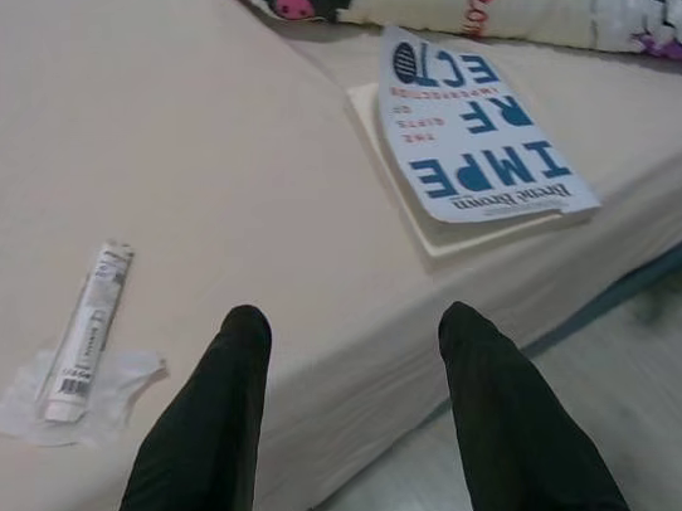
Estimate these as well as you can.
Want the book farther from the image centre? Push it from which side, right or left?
Left.

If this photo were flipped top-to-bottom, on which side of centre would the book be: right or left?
Right.

